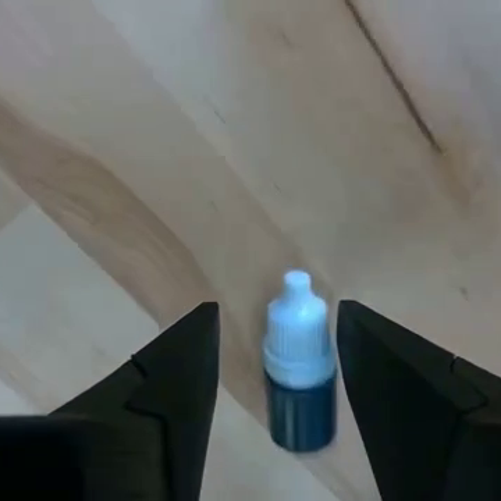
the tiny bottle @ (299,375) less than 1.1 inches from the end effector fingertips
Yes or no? Yes.
